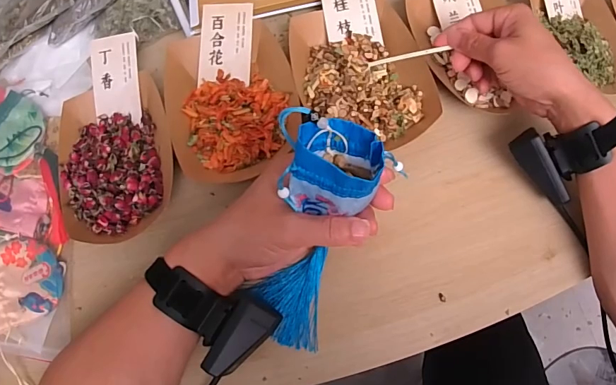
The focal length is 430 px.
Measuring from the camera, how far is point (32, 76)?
0.445 m

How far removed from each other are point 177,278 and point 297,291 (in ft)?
0.324

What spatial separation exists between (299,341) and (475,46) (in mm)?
280

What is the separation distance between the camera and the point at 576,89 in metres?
0.273

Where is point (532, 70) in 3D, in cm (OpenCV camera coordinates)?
(16.8, -8.9, 28.5)

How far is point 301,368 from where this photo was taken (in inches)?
12.95

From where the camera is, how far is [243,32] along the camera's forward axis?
41.7 centimetres

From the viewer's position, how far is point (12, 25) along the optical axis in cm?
42.7

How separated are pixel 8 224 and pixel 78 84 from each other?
186mm

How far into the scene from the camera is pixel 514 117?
14.83 inches

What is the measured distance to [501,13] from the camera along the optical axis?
0.305 m

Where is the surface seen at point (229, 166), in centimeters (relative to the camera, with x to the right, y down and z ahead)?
(-7.0, -2.2, 37.9)

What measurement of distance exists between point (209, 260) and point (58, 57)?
34.2cm

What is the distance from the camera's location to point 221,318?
1.017 ft

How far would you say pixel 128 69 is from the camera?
40.3 centimetres

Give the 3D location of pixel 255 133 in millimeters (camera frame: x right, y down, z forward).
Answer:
(-47, -52, 381)
